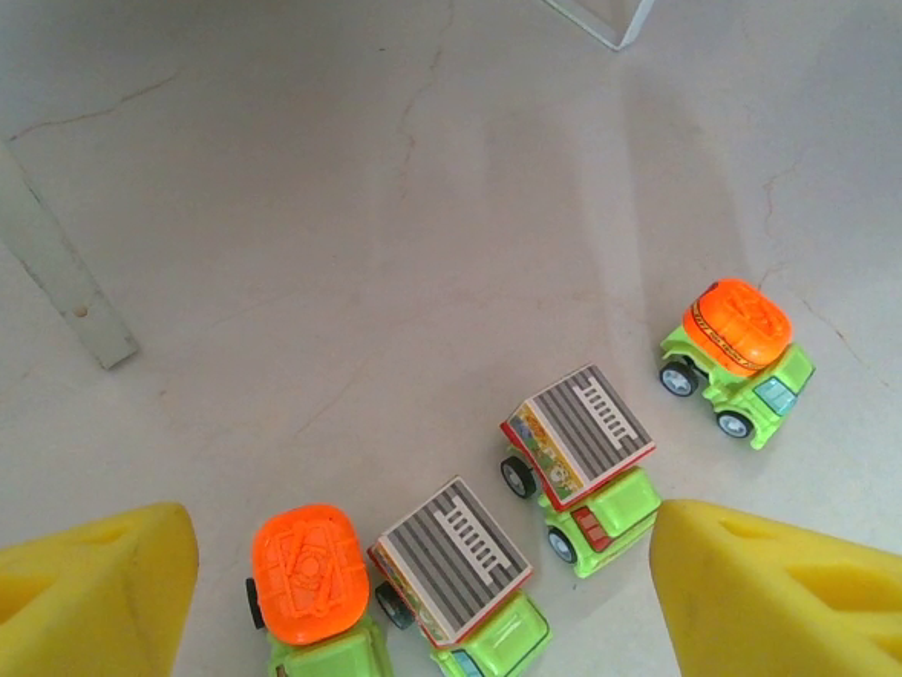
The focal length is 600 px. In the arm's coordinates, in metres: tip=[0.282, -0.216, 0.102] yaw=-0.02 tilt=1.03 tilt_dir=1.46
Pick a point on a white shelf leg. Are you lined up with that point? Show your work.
White shelf leg: at (14, 202)
Spot straight below the gripper: (386, 591)
Offset right in the picture ≈ -0.085 m
Offset up in the picture ≈ 0.066 m
Picture right, in the arm's axes = (cos(yaw), sin(yaw)) = (cos(-0.02), sin(-0.02)) = (1.000, -0.020)
Picture up, in the arm's axes = (-sin(yaw), cos(yaw)) = (0.020, 1.000)
Move = offset right × picture right + offset up × picture up = -0.085 × (1.000, -0.020) + 0.066 × (0.020, 1.000) = (-0.084, 0.068) m
New position = tip + move = (0.282, -0.216) + (-0.084, 0.068) = (0.198, -0.148) m
Length of the move = √((-0.084)² + 0.068²) = 0.108 m
Lined up (within 0.02 m)? 0.108 ≥ 0.02, so no
